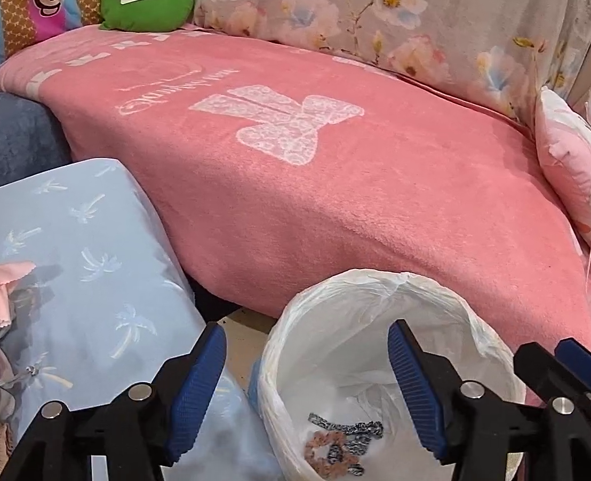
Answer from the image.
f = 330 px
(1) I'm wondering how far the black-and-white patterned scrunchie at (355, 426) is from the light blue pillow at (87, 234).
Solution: 43.3 cm
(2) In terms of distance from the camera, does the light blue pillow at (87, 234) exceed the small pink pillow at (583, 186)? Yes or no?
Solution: No
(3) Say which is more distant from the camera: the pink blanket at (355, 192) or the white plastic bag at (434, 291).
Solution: The pink blanket
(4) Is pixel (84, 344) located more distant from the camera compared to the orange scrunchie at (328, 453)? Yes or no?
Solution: No
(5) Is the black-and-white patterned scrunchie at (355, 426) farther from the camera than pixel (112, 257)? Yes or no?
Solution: Yes
